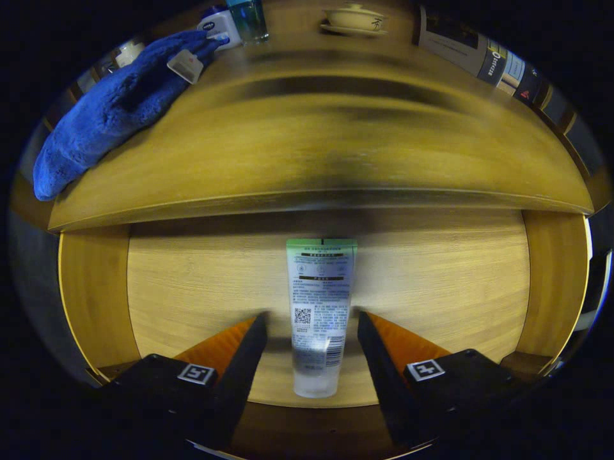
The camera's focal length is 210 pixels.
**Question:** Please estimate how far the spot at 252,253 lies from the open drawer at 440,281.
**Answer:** ~170 mm

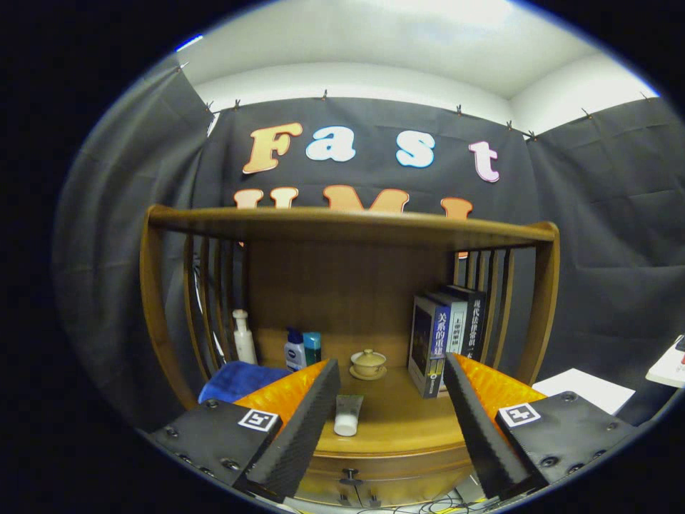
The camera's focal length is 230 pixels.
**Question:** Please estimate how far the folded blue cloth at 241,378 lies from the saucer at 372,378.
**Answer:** ~299 mm

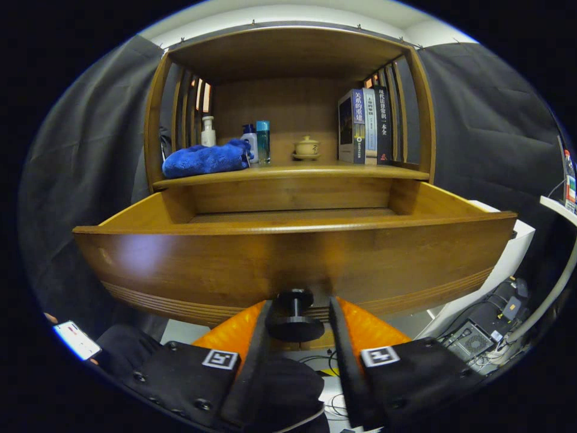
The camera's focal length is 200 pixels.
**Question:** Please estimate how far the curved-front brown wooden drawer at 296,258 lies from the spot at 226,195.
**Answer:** ~368 mm

